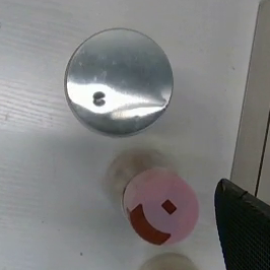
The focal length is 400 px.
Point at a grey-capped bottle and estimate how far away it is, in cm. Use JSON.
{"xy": [120, 81], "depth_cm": 21.1}
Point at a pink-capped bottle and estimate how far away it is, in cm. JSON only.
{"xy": [160, 206], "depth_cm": 26.0}
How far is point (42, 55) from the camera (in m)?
0.35
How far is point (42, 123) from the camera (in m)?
0.36
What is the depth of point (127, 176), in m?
0.36
